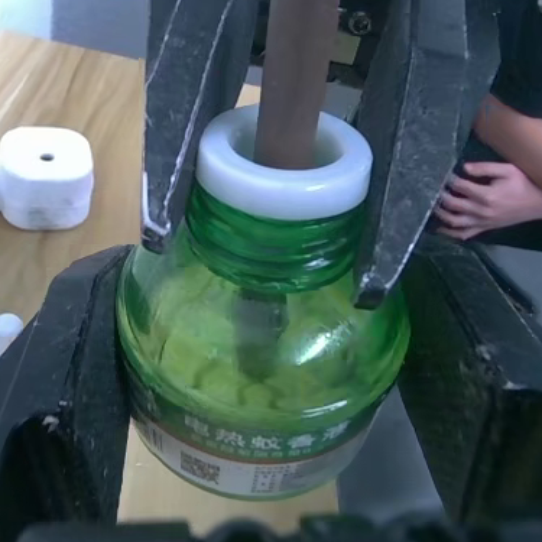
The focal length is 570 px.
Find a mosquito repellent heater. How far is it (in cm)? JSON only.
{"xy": [42, 174], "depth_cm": 31.0}
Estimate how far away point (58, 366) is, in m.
0.06
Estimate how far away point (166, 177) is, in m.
0.07
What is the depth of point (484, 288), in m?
0.07
